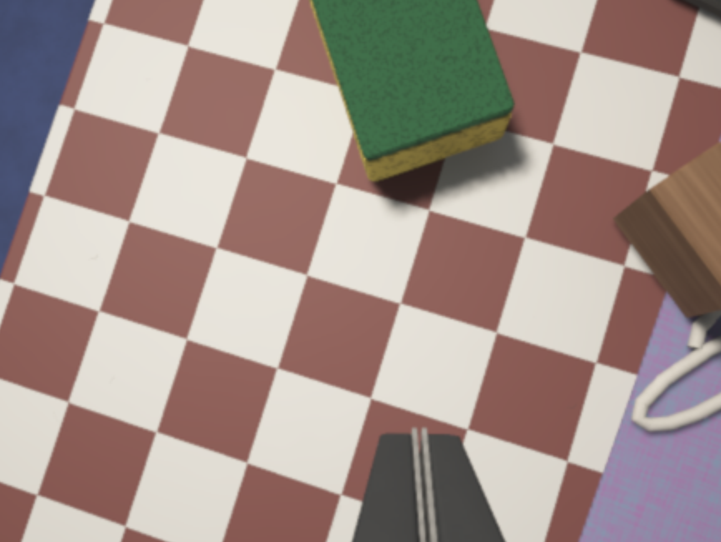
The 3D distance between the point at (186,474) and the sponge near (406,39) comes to 22 centimetres.
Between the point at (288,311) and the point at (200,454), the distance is 8 centimetres.
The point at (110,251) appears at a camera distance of 36 centimetres.
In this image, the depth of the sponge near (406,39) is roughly 33 centimetres.
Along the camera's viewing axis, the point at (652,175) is 35 centimetres out.
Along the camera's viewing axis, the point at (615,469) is 33 centimetres out.
